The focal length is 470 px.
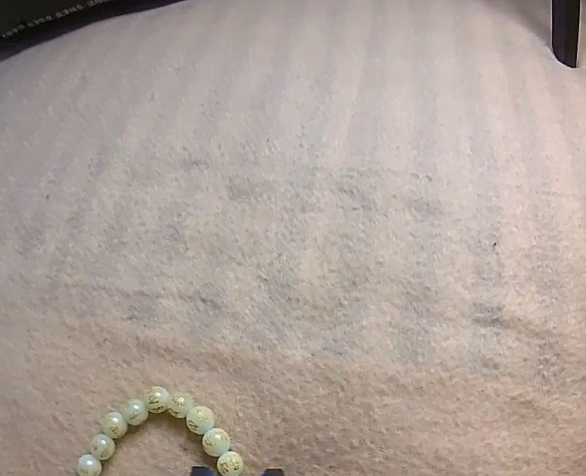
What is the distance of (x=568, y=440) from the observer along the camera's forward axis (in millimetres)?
108

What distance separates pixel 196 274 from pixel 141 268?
2.1cm

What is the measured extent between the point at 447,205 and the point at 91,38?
23.3 cm

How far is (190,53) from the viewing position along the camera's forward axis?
0.22 meters

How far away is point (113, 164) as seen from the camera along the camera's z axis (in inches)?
7.29

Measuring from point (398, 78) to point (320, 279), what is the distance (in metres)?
0.11

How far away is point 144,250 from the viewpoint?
0.520ft

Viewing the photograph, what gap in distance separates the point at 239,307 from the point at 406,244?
0.188 ft

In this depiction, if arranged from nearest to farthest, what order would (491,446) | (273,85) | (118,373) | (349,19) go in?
1. (491,446)
2. (118,373)
3. (273,85)
4. (349,19)

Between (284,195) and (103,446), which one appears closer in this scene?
(103,446)

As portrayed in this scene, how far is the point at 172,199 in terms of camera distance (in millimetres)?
170

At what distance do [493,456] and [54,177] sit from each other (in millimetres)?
199

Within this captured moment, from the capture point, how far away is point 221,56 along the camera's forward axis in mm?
218

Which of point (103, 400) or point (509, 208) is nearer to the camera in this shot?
point (103, 400)

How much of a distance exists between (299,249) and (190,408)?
0.06m

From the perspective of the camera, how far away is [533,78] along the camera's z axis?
0.632ft

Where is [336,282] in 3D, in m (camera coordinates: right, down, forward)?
(0.013, 0.013, 0.143)

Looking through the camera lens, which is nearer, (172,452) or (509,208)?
(172,452)

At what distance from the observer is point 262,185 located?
167 millimetres

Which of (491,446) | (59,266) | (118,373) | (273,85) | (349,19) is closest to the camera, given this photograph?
(491,446)

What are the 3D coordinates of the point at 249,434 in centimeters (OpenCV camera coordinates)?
(-1.1, 5.4, 12.0)

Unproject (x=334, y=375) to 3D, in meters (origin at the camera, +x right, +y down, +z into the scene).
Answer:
(0.012, 0.038, 0.127)

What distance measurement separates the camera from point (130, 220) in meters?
0.17
